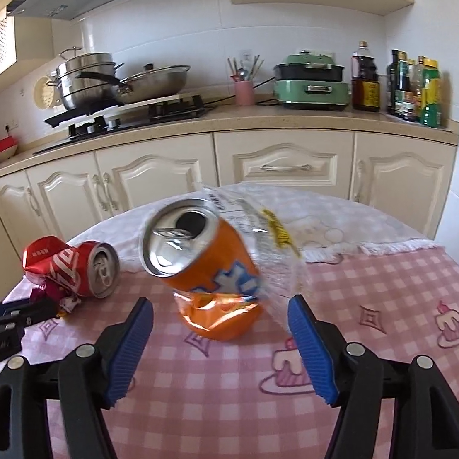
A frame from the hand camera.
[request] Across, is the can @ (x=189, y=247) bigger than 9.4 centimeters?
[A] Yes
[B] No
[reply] B
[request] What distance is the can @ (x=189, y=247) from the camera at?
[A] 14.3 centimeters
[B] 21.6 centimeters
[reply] A
